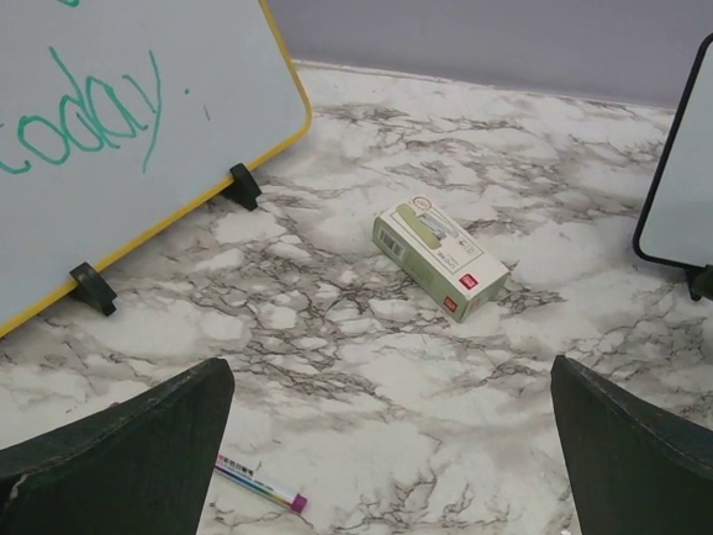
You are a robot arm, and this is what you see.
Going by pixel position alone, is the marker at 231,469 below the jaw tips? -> yes
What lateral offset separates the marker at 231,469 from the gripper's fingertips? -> 109 mm to the left
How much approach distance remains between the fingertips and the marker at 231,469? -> 55 mm
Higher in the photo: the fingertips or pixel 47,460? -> the fingertips
